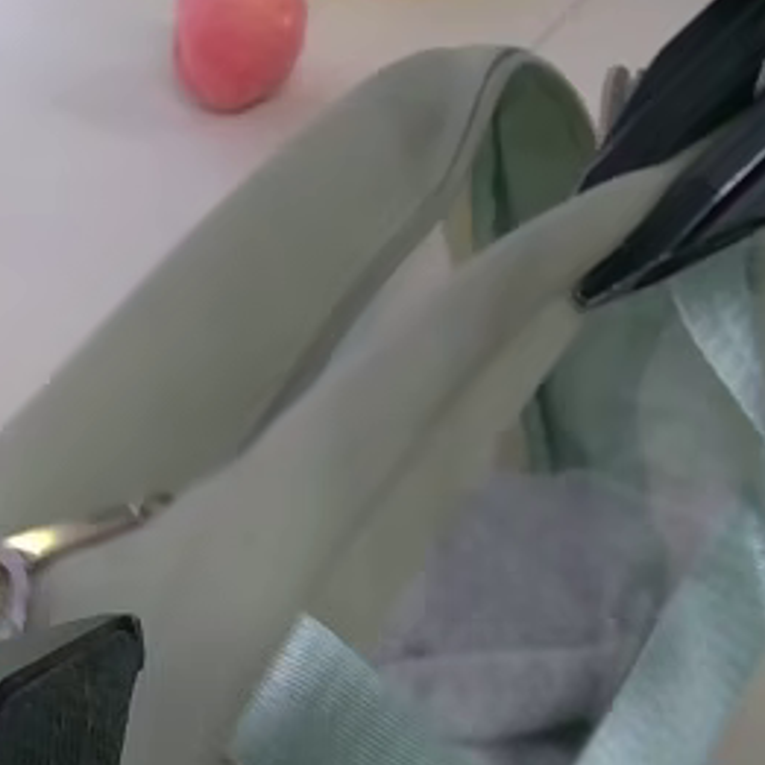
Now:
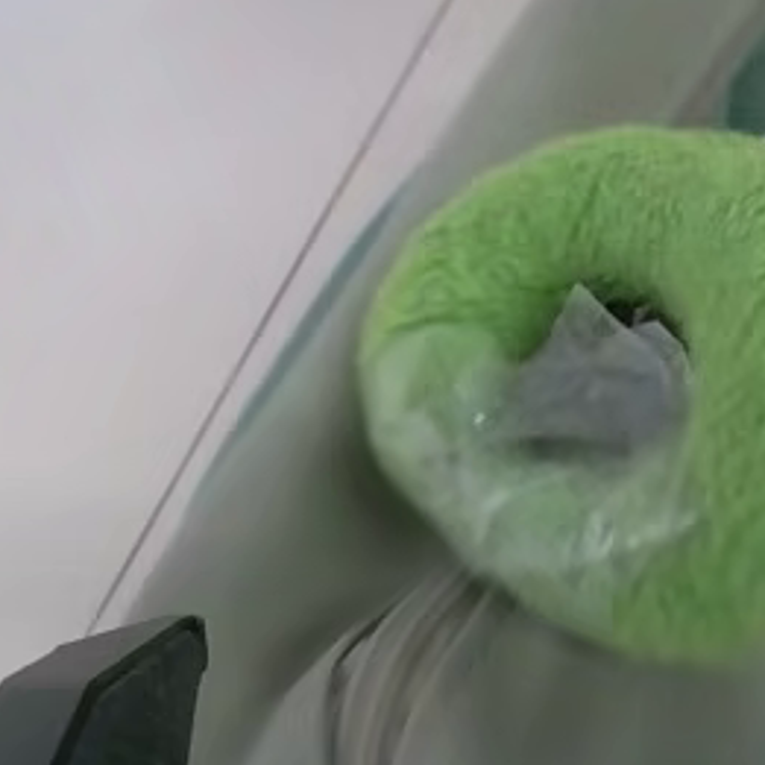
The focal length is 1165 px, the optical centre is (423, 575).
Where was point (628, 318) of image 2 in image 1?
moved
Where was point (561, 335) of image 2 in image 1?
moved
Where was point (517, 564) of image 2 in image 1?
moved
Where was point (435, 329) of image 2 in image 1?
moved
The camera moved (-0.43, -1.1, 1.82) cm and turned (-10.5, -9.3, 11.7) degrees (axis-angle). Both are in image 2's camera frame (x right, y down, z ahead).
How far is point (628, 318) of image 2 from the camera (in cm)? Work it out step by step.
Match in image 1: it moved, so can't triangulate
Depth ≈ 9.8 cm
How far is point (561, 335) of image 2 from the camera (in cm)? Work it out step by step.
Match in image 1: it moved, so can't triangulate
Depth ≈ 10.0 cm
